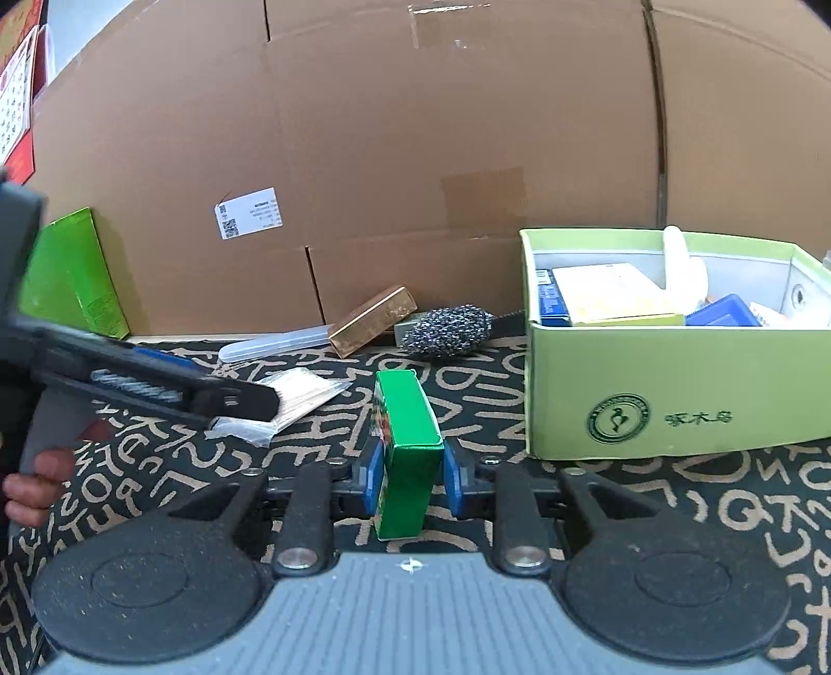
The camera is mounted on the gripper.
Measure longest side of the slim copper-coloured cardboard carton at x=393, y=303.

about 8.1 cm

Edge to edge, how wide is the slim copper-coloured cardboard carton at x=393, y=303?

about 3.0 cm

So how far away from us is the green block at x=408, y=453 in this picture?

about 11.4 cm

Nearer to camera: the light green box at x=610, y=392, or the large brown cardboard box at x=408, y=134?

the light green box

